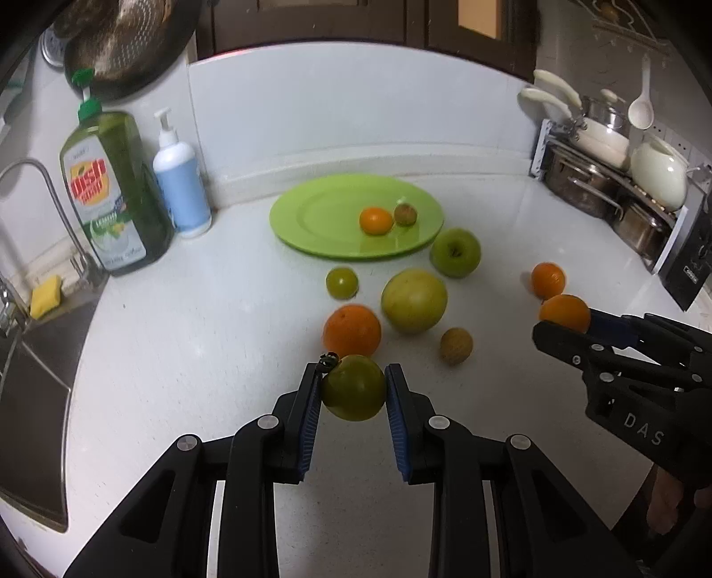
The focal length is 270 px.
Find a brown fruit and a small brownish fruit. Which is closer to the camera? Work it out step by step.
Brown fruit: at (455, 346), depth ≈ 18.4 cm
Small brownish fruit: at (405, 214), depth ≈ 30.3 cm
Depths: 18.4 < 30.3
Answer: brown fruit
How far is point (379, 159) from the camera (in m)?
0.418
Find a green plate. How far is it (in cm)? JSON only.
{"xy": [325, 218], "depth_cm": 33.5}
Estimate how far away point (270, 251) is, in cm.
29.6
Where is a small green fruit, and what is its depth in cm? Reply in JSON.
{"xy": [354, 394], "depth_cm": 10.0}
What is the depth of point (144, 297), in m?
0.249
